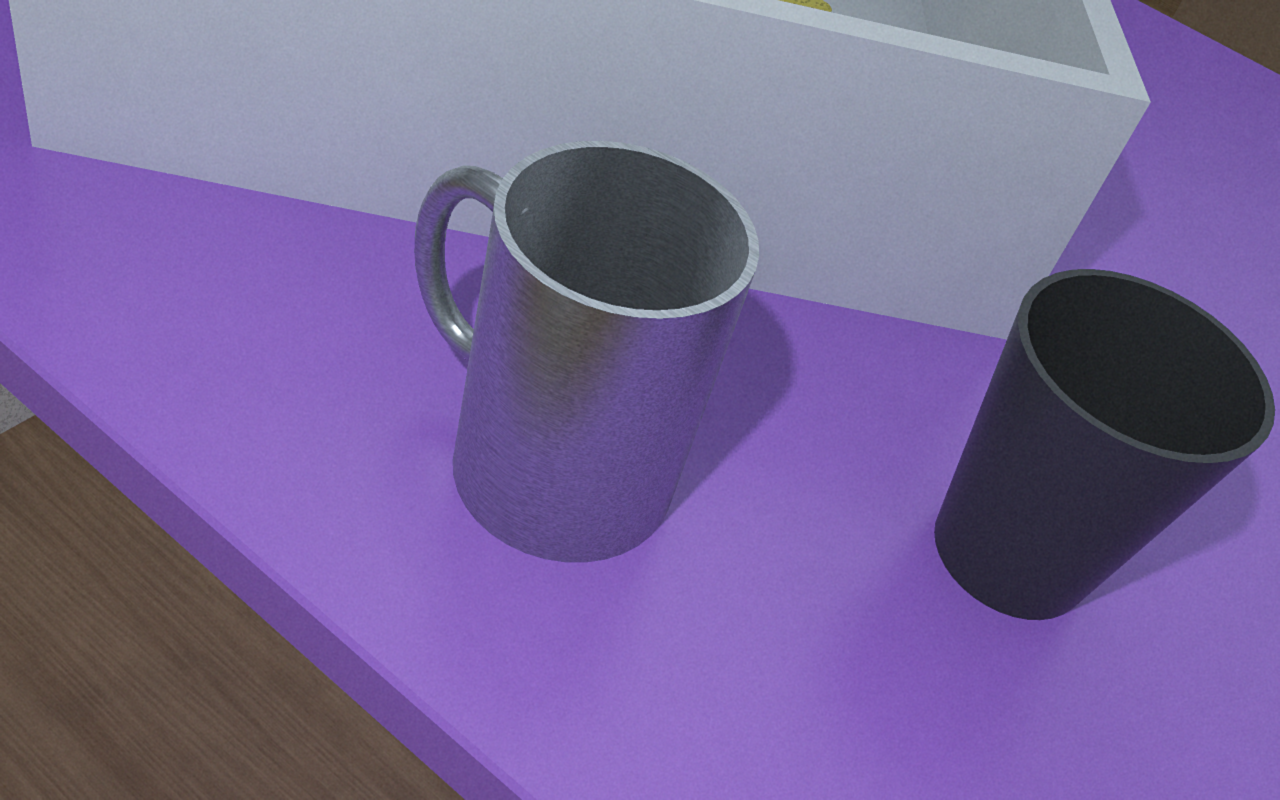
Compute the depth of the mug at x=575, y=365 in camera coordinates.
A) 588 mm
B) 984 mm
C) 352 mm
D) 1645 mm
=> C)
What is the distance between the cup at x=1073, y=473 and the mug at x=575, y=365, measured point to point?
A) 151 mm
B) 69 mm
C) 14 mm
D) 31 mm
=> A)
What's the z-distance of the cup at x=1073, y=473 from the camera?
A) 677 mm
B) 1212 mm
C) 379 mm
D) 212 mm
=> C)
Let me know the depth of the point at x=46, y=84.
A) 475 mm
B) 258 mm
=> A)
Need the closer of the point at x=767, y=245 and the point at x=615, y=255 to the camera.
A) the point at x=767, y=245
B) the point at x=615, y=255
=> B)
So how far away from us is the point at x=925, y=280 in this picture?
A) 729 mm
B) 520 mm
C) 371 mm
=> B)
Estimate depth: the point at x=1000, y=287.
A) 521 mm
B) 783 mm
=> A)
